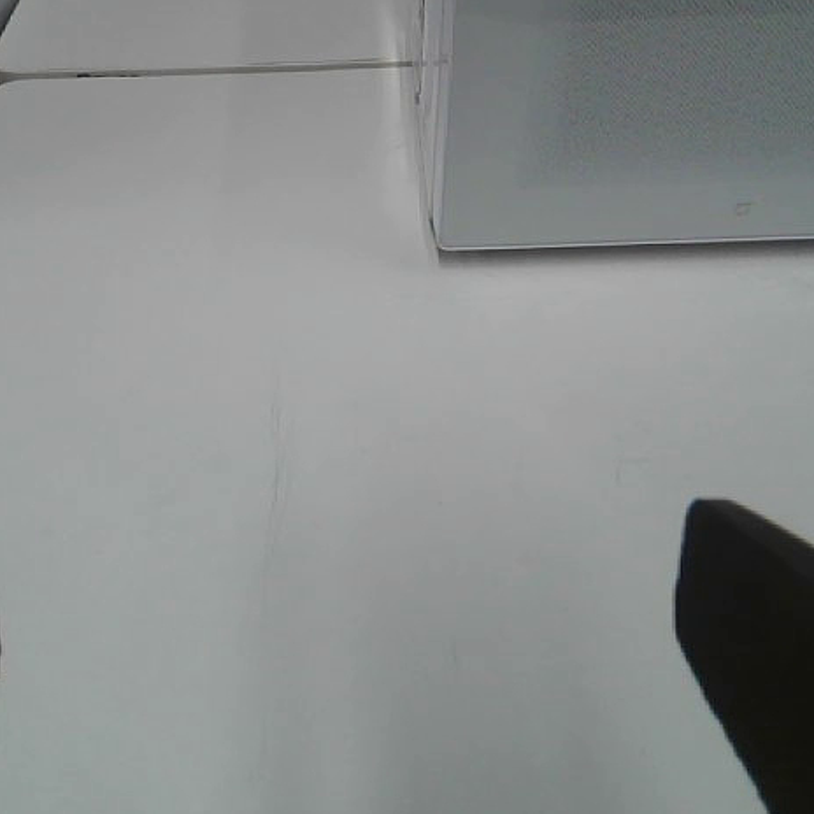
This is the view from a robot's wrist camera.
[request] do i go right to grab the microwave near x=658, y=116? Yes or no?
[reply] Yes
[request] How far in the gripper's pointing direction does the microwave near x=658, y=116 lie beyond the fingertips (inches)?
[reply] 15 in along the approach axis.
